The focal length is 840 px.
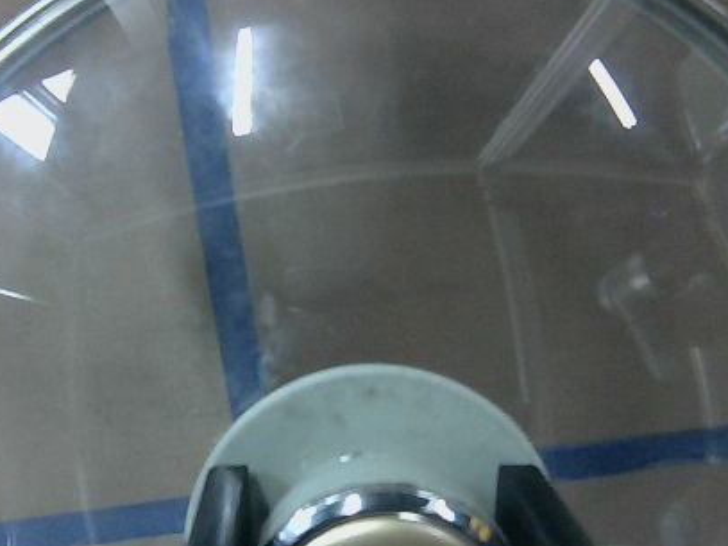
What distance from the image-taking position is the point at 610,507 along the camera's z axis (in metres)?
0.211

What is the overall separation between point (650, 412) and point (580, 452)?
19mm

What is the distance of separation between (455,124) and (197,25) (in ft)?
0.200

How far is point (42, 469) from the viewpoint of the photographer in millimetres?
203

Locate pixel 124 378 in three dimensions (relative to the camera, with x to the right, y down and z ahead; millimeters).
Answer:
(-58, 26, 200)

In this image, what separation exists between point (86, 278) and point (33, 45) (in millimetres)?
53

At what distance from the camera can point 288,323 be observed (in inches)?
7.86

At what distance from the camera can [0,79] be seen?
0.599ft

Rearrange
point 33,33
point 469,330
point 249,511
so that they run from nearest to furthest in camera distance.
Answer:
point 249,511 → point 33,33 → point 469,330

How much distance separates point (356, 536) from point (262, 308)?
0.083 m

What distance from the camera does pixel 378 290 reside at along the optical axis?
0.200 meters

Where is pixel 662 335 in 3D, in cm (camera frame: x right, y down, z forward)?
(7.1, 1.5, 20.4)

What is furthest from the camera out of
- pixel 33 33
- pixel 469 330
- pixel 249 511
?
pixel 469 330

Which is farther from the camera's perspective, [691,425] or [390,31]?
[691,425]

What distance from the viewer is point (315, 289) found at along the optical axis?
199 mm

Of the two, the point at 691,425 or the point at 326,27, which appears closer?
the point at 326,27

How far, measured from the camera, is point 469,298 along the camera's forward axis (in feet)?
0.663

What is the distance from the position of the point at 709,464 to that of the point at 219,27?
0.513 feet

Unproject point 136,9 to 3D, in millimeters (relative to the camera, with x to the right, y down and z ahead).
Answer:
(-50, -57, 183)

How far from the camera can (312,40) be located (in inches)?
7.32

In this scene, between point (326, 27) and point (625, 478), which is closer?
point (326, 27)

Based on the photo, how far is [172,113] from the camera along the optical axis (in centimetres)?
18.8

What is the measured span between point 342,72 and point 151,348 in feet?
0.258
